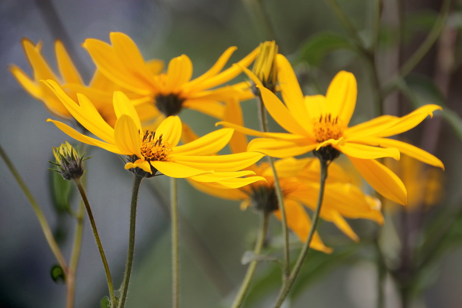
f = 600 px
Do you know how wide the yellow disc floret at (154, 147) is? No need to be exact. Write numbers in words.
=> One centimetre
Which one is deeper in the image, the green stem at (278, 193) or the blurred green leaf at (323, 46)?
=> The blurred green leaf
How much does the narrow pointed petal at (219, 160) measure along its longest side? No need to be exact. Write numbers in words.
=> Three centimetres
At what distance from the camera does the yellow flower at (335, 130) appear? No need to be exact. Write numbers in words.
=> Twenty-two centimetres
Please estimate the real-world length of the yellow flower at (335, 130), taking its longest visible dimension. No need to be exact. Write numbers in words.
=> Eight centimetres
